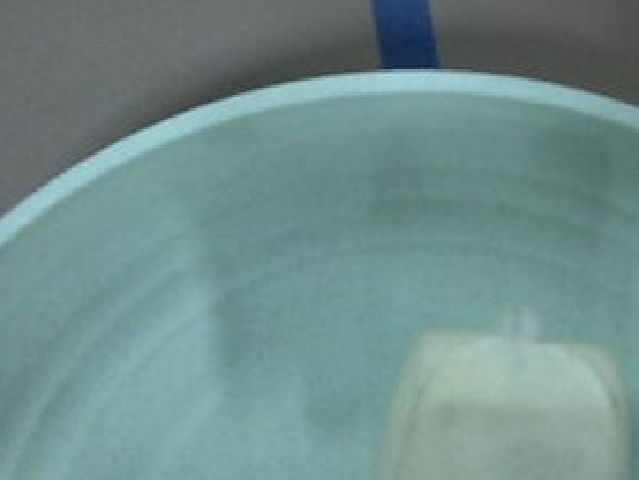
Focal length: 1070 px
Q: Range to point <476, 317>? Report lengths in cm. Number only.
A: 18.5
Q: Kindly provide the distance between point <245, 321> and point <476, 317>. Report lengths in cm. Number only.
A: 4.0
Q: Depth reading at point <174, 255>? Report lengths in cm. Number only.
A: 18.3
Q: How much distance separates the camera from point <245, 321>? Report lengths in cm. Number only.
A: 18.9
Q: Give me the depth of point <155, 338>. Report lengths in cm. Number only.
A: 19.0
Q: How far away does point <453, 167> sit from the point where this was shot? Report lengths in cm. Number only.
A: 17.3
Q: What depth does the camera see point <174, 86> at? Report lengths in cm. Number only.
A: 18.7
